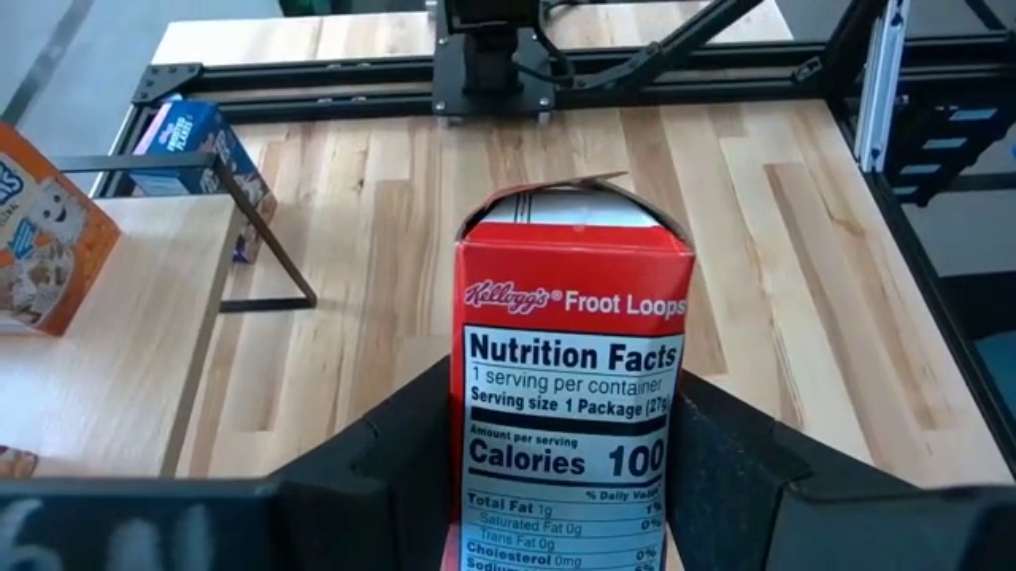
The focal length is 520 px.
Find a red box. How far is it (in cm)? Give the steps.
Position in the image: (573, 256)
Endpoints: (453, 370), (676, 377)
Span in pixels = √((676 − 453)² + (377 − 370)²) = 223 px
Physical span ≈ 3.6 cm
Distance from the camera = focal length × physical span ÷ span in pixels = 520 × 3.6 ÷ 223 = 8.4 cm
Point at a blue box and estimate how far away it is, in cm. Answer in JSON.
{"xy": [188, 127], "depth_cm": 38.0}
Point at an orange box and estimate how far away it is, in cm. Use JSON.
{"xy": [57, 230], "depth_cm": 26.2}
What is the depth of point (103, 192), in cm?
48.8
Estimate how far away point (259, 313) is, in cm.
44.3
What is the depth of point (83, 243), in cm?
27.7
